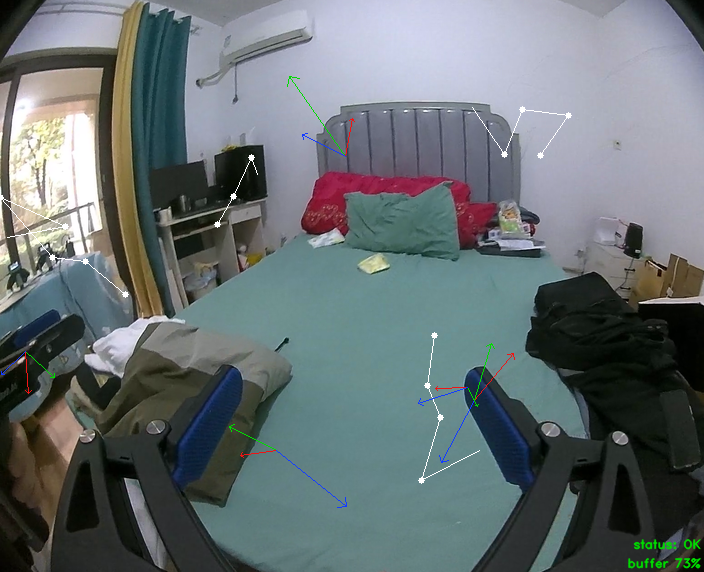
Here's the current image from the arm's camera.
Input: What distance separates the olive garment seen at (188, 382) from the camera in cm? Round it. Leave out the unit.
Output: 42
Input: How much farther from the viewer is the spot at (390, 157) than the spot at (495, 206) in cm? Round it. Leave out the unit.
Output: 46
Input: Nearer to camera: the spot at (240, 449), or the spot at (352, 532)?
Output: spot at (352, 532)
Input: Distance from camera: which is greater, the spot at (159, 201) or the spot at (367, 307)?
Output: spot at (159, 201)
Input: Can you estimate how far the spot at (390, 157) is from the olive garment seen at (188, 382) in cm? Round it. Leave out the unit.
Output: 179
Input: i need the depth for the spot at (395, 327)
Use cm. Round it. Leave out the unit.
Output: 71
